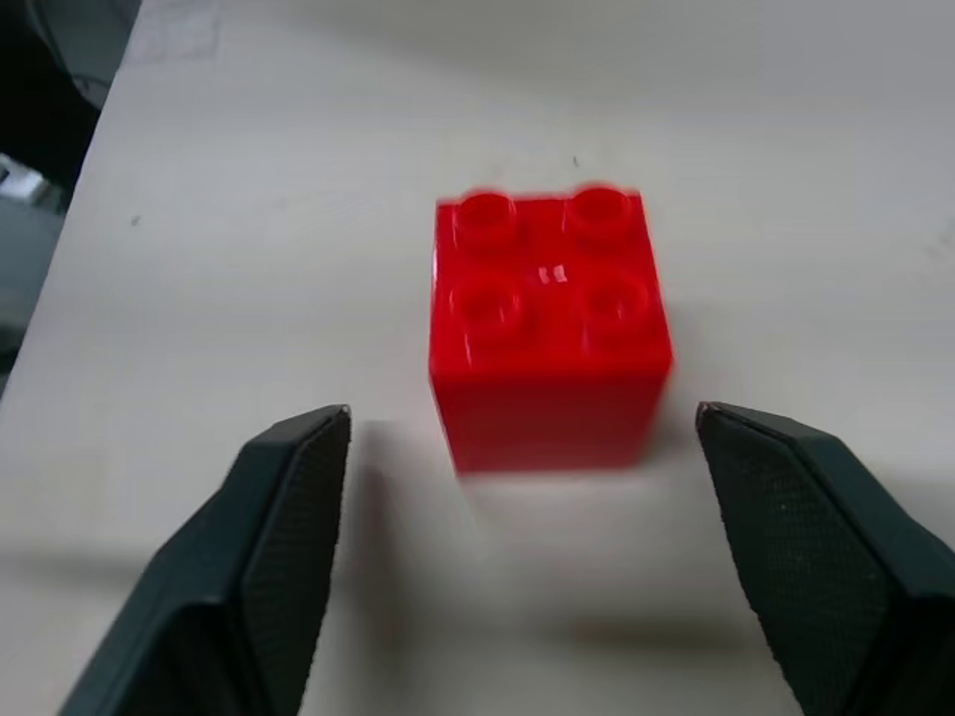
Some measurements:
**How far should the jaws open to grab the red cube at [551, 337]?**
Around 3.2 centimetres.

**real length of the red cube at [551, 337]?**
Around 4.5 centimetres.

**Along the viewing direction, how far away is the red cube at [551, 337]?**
Around 8.0 centimetres.

